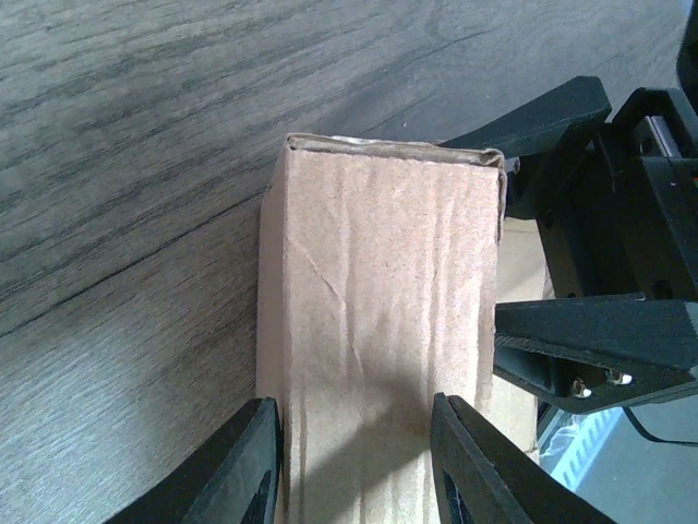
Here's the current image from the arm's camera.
pixel (337,477) depth estimate:
92 millimetres
pixel (560,215) range from camera:
180 millimetres
pixel (492,219) distance to camera:
101 millimetres
depth at pixel (514,122):
152 millimetres
pixel (407,94) depth (from camera):
223 millimetres
